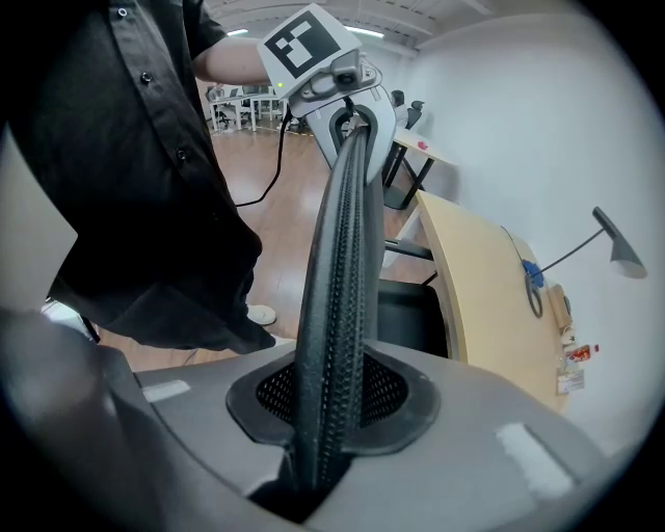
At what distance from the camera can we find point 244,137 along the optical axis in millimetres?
2456

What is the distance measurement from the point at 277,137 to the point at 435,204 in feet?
11.137

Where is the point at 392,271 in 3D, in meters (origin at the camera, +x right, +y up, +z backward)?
(0.490, -0.098, -1.312)

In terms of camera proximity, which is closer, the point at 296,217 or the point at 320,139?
the point at 320,139

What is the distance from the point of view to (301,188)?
1704mm

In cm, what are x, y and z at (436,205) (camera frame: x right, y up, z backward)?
(40.3, 22.0, -54.3)

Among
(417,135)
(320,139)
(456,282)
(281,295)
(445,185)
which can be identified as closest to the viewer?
(320,139)

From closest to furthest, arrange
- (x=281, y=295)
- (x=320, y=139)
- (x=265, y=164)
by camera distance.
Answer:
(x=320, y=139)
(x=281, y=295)
(x=265, y=164)

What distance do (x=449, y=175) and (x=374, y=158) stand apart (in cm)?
223.3

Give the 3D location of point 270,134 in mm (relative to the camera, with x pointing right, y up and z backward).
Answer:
(-1372, 2660, -2648)

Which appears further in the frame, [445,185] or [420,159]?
[420,159]

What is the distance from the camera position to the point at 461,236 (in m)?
0.471

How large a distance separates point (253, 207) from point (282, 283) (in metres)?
0.896

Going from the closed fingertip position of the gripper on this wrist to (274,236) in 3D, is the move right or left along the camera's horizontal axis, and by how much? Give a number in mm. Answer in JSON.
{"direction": "left", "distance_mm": 517}

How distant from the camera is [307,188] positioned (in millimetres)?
1721

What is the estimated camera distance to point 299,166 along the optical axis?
198.0 centimetres

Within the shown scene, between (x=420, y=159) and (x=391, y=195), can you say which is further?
(x=420, y=159)

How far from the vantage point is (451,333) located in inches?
13.12

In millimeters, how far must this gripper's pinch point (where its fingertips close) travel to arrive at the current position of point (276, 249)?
1228

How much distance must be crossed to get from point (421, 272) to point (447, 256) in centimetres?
109.2

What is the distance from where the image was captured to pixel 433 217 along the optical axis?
1.602 ft

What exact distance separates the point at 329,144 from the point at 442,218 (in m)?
0.522

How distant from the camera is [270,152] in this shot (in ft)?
7.075

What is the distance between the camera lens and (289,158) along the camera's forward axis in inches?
82.23

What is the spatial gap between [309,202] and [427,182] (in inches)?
71.72

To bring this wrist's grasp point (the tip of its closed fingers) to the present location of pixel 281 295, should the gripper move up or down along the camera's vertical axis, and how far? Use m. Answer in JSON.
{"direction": "down", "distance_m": 0.195}

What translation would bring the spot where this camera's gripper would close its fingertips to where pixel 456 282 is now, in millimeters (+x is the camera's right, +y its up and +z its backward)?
(328, -5, -248)
